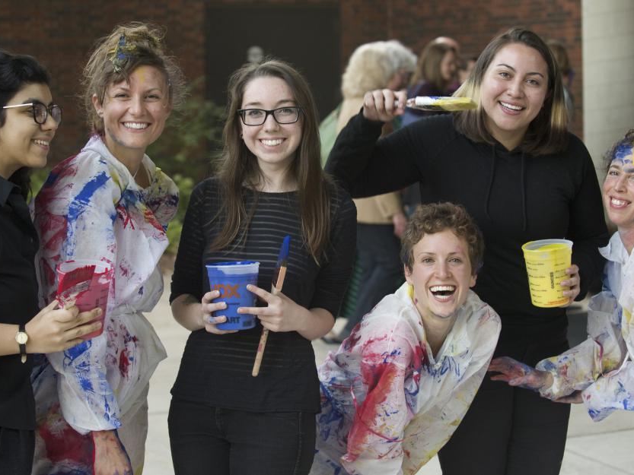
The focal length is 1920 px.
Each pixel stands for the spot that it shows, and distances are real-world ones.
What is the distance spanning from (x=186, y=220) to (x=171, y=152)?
64.1 feet

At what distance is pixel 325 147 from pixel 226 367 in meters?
7.63

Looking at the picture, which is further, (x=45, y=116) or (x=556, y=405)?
(x=556, y=405)

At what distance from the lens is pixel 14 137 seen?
16.9 feet

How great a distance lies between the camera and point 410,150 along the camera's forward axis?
674cm

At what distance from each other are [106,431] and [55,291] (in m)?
0.42

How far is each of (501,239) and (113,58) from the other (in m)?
1.49

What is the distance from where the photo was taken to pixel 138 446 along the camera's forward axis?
616 cm

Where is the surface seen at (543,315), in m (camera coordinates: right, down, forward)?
(0.78, 0.27, 6.59)

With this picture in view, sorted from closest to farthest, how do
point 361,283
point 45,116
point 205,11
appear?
point 45,116 < point 361,283 < point 205,11

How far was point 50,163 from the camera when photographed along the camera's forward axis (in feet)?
83.0

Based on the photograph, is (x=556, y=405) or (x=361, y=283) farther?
(x=361, y=283)

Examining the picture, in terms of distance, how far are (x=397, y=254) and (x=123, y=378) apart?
777 centimetres

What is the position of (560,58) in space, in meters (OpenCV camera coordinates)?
(1.80, -1.33, 14.24)

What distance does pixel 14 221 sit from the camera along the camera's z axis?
506 centimetres

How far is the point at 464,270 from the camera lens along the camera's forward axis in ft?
20.1

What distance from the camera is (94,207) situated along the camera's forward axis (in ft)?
17.7

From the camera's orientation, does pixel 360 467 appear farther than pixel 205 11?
No

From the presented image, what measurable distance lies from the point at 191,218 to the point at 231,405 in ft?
2.38

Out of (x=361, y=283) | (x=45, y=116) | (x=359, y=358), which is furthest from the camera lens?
(x=361, y=283)

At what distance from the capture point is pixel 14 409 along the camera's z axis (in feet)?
16.6

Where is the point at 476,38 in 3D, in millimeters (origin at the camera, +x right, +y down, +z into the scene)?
(2195, -2738, 26382)

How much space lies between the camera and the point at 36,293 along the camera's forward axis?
5200 mm
